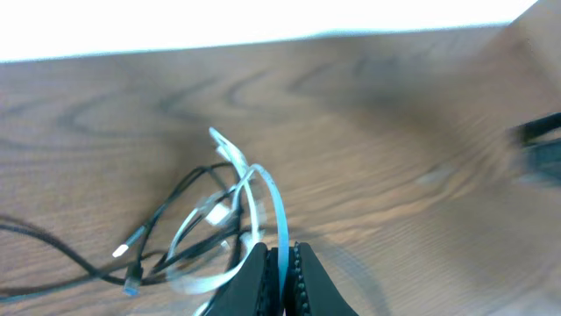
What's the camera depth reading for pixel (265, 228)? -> 36.0 cm
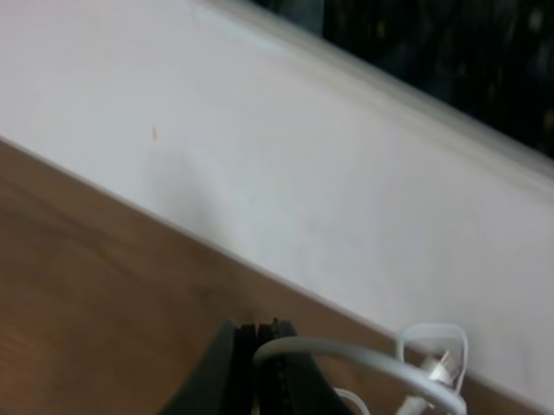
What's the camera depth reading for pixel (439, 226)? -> 53.9 cm
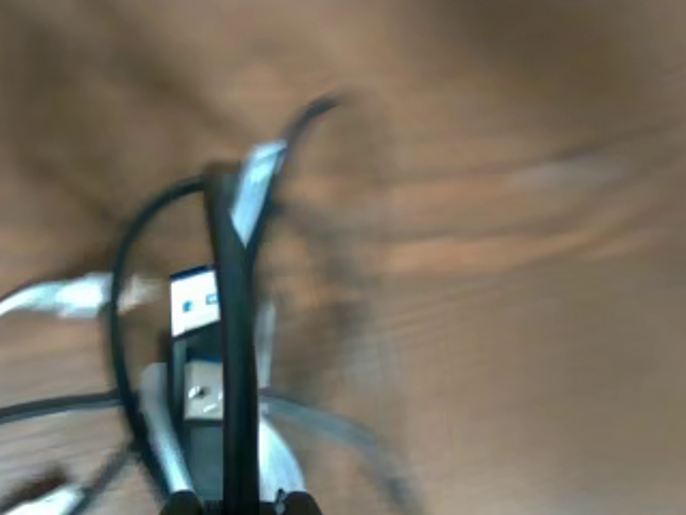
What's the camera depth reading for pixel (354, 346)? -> 29.0 cm
